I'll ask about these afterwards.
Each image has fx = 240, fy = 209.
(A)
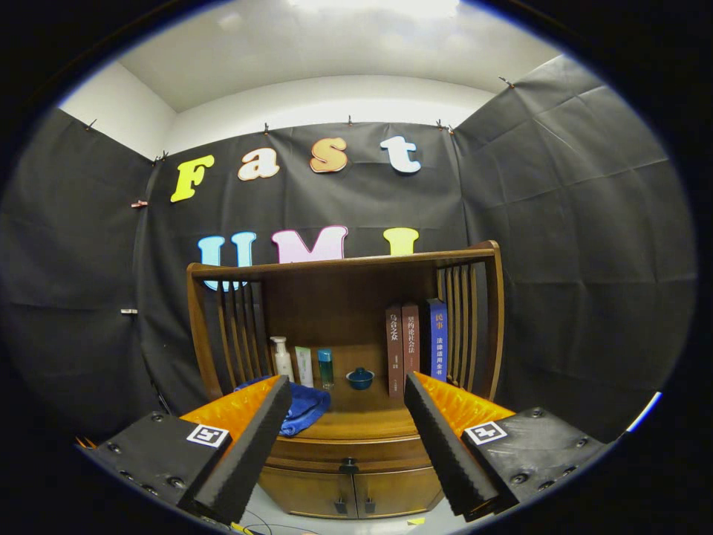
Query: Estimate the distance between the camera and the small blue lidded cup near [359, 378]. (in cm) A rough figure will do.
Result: ~63 centimetres
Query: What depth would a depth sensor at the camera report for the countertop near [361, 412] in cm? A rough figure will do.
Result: ~49 centimetres
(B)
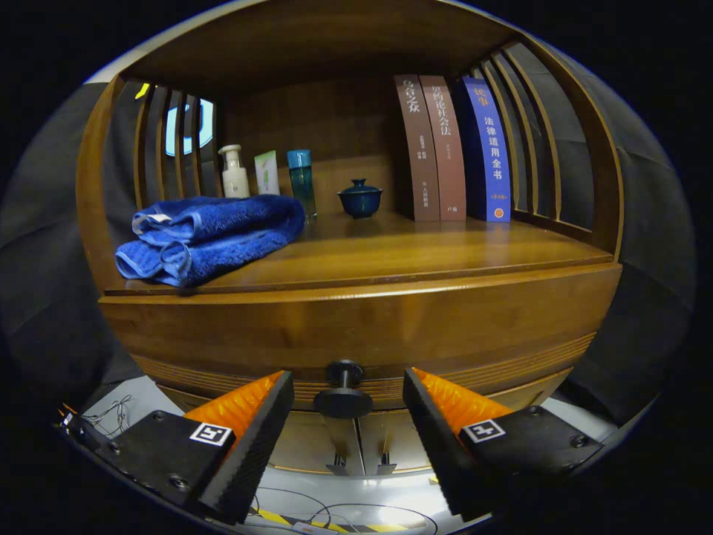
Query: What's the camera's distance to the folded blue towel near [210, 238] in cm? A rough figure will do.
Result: ~18 centimetres
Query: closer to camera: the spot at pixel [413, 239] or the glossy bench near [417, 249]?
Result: the glossy bench near [417, 249]
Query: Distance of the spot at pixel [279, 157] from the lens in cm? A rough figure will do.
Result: ~45 centimetres
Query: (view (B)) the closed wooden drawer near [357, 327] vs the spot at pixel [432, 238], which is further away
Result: the spot at pixel [432, 238]
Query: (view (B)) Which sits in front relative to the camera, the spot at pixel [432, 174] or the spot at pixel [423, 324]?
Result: the spot at pixel [423, 324]
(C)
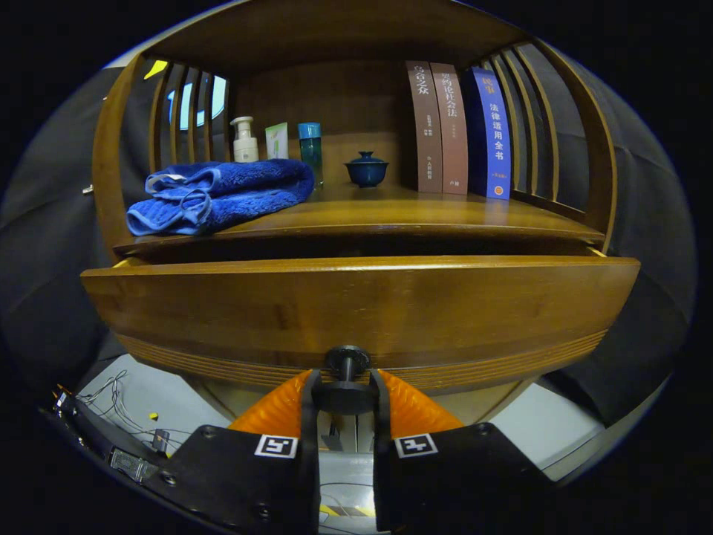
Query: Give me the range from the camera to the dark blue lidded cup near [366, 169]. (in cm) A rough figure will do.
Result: ~36 centimetres
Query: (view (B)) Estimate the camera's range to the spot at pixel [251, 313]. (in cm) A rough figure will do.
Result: ~14 centimetres
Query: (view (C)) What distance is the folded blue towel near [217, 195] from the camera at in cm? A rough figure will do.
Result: ~18 centimetres
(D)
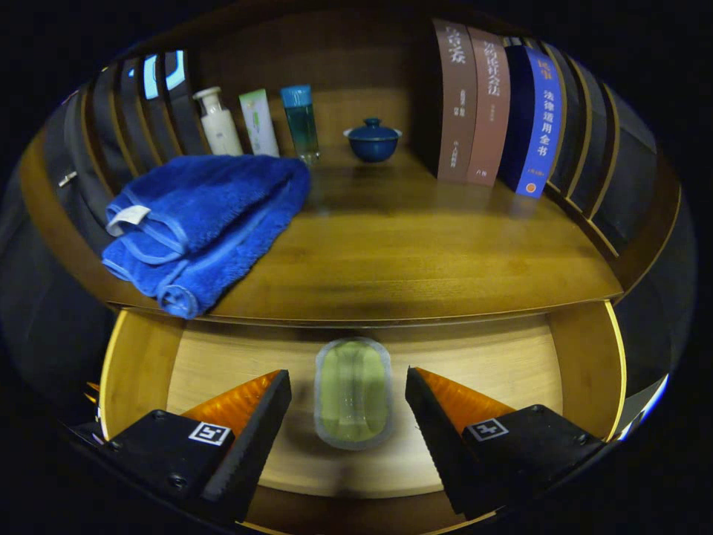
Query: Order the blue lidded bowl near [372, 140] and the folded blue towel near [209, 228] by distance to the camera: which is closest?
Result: the folded blue towel
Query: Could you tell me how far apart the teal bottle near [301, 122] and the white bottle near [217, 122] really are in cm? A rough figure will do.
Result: ~12 centimetres
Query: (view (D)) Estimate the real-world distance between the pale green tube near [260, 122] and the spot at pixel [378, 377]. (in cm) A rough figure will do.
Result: ~39 centimetres
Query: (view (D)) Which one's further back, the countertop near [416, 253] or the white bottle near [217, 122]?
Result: the white bottle
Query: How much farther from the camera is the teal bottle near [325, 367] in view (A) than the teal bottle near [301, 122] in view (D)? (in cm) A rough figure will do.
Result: 37 centimetres
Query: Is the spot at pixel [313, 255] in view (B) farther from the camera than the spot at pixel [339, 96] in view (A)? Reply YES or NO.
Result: NO
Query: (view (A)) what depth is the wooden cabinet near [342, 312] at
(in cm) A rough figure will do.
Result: ~75 centimetres
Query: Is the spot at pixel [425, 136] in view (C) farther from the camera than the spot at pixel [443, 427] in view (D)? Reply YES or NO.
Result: YES
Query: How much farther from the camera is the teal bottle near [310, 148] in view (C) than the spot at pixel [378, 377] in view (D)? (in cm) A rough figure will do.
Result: 16 centimetres
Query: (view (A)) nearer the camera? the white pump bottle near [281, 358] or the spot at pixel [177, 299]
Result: the white pump bottle near [281, 358]
